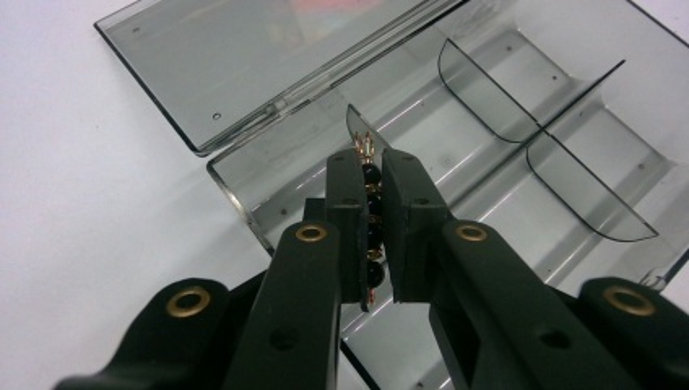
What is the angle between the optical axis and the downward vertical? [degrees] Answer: 20
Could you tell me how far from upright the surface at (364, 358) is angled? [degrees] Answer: 90
